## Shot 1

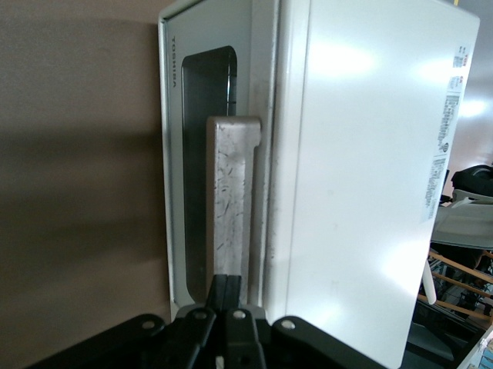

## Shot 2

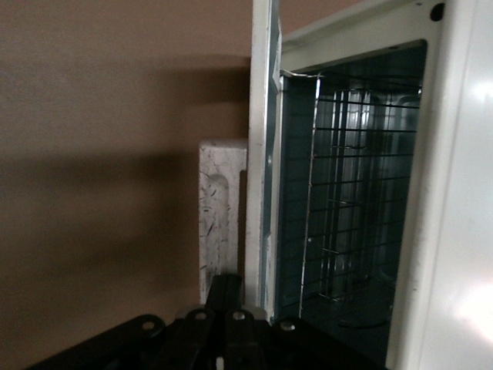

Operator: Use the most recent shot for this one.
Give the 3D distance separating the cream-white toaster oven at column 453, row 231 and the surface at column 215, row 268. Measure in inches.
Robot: About 5.2 in.
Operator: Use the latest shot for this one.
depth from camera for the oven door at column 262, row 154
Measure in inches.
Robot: Maybe 5.0 in.
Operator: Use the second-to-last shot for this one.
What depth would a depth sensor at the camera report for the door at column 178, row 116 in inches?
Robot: About 10.5 in.
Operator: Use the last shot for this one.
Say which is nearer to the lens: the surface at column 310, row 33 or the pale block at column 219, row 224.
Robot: The pale block at column 219, row 224 is the nearer one.
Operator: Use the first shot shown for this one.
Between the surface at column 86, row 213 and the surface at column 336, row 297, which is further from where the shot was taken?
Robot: The surface at column 86, row 213 is more distant.
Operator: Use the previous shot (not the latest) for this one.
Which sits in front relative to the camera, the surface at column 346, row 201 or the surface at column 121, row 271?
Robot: The surface at column 346, row 201, I think.
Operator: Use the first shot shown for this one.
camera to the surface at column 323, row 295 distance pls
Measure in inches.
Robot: The surface at column 323, row 295 sits about 8.0 in away.
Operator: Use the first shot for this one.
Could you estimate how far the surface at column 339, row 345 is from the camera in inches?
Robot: I'd say 3.6 in.
